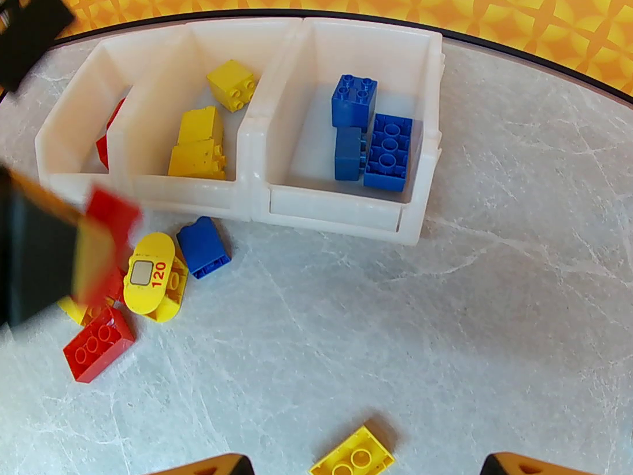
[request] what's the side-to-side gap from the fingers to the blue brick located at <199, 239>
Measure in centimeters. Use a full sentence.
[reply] Measured sideways from the fingers, the position of the blue brick located at <199, 239> is 12 centimeters to the left.
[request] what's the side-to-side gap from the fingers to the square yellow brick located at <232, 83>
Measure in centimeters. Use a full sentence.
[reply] Measured sideways from the fingers, the position of the square yellow brick located at <232, 83> is 12 centimeters to the left.
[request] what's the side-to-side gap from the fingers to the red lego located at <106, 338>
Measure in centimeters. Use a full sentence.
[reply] Measured sideways from the fingers, the position of the red lego located at <106, 338> is 20 centimeters to the left.
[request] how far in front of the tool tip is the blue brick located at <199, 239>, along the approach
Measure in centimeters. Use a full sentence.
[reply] Along where the gripper points, the separation between its tips and the blue brick located at <199, 239> is 20 centimeters.
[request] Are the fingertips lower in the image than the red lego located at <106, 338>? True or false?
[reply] True.
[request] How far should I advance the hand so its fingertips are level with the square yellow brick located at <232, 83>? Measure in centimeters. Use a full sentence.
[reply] Only counting the approach direction, the square yellow brick located at <232, 83> is forward of the fingertip plane by 30 centimeters.
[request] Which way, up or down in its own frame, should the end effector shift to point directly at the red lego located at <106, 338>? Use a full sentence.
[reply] In the gripper's frame, pointing straight at the red lego located at <106, 338> requires the gripper to move down.
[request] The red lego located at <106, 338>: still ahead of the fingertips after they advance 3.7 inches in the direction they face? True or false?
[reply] True
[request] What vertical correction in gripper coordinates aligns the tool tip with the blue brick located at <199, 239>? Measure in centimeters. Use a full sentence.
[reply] The gripper's vertical error to the blue brick located at <199, 239>, expressed in its own frame, is 2 centimeters down.
